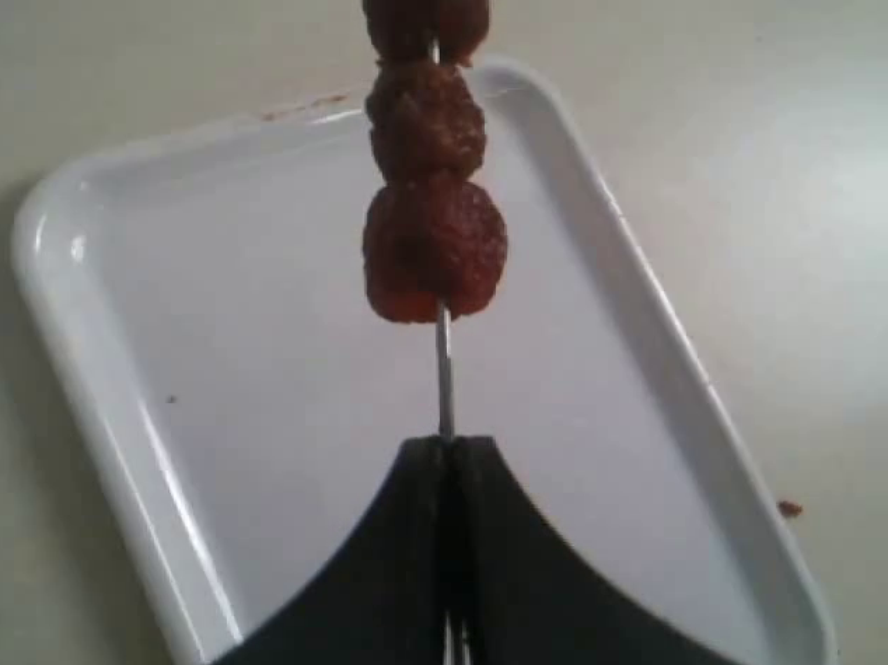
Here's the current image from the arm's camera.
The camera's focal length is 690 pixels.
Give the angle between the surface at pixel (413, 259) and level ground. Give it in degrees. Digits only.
49

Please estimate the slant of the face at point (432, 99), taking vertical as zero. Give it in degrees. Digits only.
84

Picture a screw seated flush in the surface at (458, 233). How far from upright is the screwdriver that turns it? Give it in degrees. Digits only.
7

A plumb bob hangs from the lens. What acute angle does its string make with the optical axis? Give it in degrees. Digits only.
25

